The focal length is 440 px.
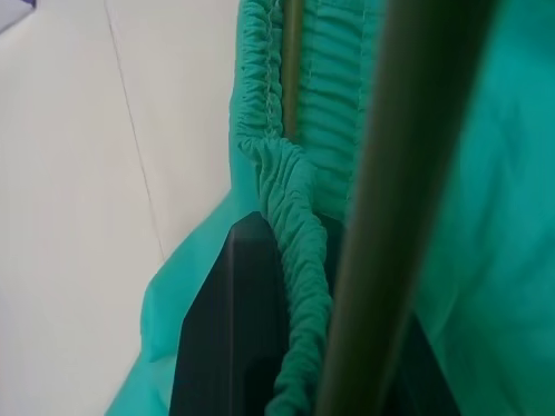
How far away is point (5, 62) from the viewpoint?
0.354 meters

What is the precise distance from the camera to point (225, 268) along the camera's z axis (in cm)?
6.9

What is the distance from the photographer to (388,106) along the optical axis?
0.069m

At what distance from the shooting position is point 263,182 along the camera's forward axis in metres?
0.087

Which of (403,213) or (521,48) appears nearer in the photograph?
(403,213)

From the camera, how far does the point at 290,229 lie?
3.00 inches

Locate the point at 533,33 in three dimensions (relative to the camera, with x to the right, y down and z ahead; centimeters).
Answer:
(8.4, -5.7, 14.7)

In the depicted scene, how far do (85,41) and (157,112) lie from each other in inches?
4.11

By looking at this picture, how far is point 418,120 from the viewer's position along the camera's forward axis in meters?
0.066

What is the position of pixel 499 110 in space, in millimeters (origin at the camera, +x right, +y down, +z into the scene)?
(73, -32, 148)

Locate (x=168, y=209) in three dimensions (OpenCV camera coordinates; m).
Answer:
(-0.058, 0.001, 0.230)

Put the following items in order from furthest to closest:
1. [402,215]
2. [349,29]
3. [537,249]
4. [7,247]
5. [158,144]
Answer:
[7,247], [158,144], [537,249], [349,29], [402,215]

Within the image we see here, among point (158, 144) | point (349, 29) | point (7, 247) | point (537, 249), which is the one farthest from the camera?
point (7, 247)

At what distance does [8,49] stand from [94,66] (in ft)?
0.446

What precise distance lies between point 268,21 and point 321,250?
59 mm

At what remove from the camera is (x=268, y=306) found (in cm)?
6.7

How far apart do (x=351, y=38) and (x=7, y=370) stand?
1.054ft

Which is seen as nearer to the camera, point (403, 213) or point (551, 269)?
point (403, 213)

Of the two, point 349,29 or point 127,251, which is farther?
point 127,251

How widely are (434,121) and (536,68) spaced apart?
0.353 ft

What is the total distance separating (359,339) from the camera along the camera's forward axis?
0.069 meters

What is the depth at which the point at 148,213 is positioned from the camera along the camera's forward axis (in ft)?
0.776
